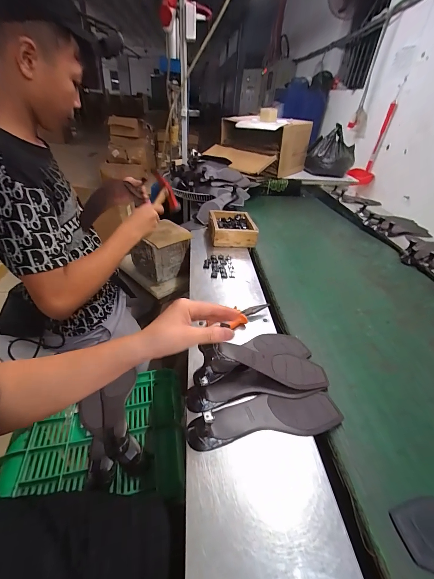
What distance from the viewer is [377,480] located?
0.391 m

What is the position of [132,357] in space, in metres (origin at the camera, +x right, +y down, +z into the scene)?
(-0.110, 0.089, 0.344)

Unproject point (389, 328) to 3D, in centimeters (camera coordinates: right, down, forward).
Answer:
(42.1, 9.5, 64.5)

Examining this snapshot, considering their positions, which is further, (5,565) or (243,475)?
(243,475)

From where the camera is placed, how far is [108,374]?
350 millimetres

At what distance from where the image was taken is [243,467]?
0.376 meters

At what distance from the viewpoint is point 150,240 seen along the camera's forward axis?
0.831 meters

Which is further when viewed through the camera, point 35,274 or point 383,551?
point 35,274

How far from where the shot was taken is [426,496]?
37.5 centimetres

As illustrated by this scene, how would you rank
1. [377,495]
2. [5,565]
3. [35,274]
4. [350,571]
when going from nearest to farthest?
[5,565]
[350,571]
[377,495]
[35,274]

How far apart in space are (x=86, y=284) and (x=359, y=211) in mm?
1240

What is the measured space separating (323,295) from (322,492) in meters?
0.489

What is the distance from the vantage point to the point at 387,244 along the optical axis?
1.058 metres

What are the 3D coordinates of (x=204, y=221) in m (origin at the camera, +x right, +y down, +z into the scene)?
(-0.050, -0.267, 1.044)

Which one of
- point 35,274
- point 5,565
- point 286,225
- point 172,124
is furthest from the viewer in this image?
point 172,124

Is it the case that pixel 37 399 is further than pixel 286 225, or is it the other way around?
pixel 286 225

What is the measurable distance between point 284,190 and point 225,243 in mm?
959

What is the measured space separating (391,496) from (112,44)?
3.281 feet

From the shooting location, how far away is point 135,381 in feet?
2.262

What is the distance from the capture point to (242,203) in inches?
45.35

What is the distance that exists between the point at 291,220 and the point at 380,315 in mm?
700

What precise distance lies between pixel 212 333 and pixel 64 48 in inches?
26.50

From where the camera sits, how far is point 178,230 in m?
0.905
